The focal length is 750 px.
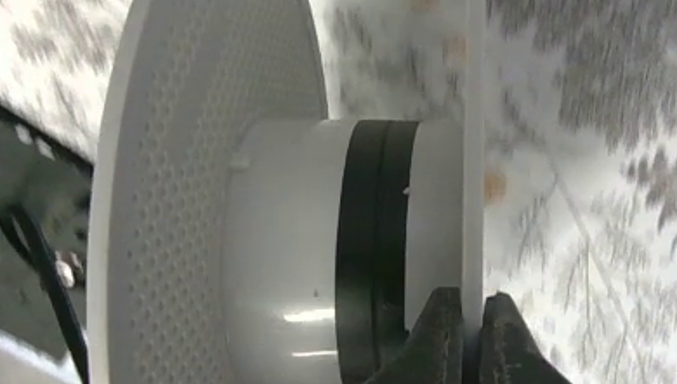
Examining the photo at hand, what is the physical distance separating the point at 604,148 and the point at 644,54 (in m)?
0.046

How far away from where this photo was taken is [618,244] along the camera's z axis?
34.8 cm

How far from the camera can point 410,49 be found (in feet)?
1.047

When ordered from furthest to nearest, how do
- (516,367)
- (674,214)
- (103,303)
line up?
(674,214)
(103,303)
(516,367)

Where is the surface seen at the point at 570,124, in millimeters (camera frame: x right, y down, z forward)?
(103, -30, 322)

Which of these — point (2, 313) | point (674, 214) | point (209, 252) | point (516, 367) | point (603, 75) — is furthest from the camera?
point (2, 313)

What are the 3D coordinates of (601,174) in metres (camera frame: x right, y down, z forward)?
(0.121, -0.008, 0.332)

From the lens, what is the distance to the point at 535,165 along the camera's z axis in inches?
13.22

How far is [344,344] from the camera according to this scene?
15.9 cm

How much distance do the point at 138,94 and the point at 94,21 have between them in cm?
21.4

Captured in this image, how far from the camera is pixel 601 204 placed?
33.9cm

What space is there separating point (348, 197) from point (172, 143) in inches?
1.43

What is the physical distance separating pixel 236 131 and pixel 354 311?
5.0 cm

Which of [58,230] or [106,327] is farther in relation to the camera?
[58,230]

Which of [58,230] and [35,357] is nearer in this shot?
[58,230]

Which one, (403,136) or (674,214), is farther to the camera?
(674,214)

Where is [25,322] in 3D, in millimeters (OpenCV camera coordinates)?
(-159, 68, 423)

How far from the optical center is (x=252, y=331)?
16.3 cm

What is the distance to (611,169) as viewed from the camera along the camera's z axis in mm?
329

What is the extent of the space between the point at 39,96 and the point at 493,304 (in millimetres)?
285

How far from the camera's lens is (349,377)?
6.43 inches

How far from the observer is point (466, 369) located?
104 mm

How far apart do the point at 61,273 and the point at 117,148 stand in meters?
0.286
